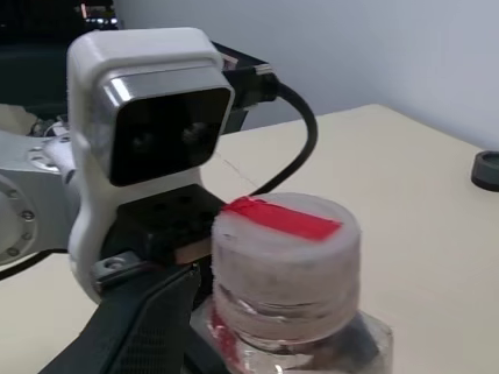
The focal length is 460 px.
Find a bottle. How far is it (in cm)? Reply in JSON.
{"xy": [289, 330], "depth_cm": 11.9}
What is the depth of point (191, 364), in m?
0.130
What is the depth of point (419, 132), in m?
0.781
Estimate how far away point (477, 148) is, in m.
0.731
